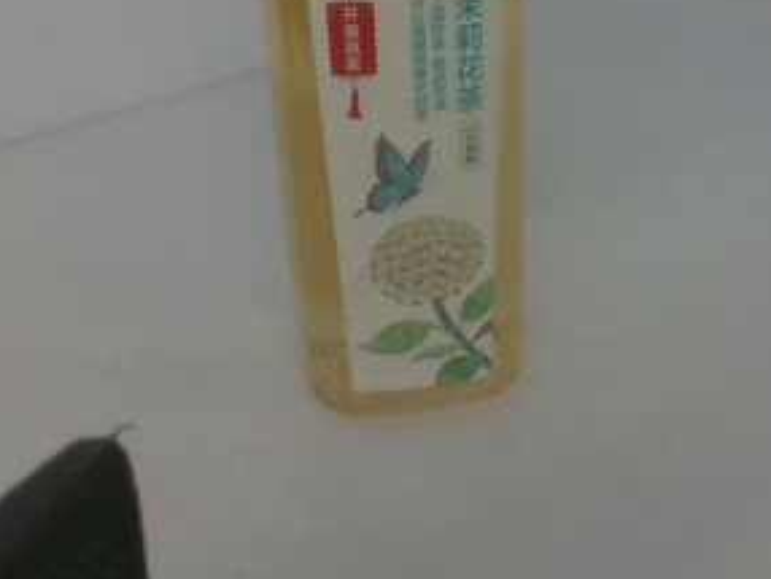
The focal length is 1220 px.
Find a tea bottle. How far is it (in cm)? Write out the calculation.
Pixel: (392, 127)
Edges: (274, 70), (522, 63)
Apparent span = √((522 − 274)² + (70 − 63)²) = 248 px
True span ≈ 5.7 cm
Depth = focal length × true span ÷ apparent span = 1220 × 5.7 ÷ 248 = 28.0 cm
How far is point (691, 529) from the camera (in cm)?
28.8
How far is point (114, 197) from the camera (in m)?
0.43
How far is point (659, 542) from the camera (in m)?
0.28
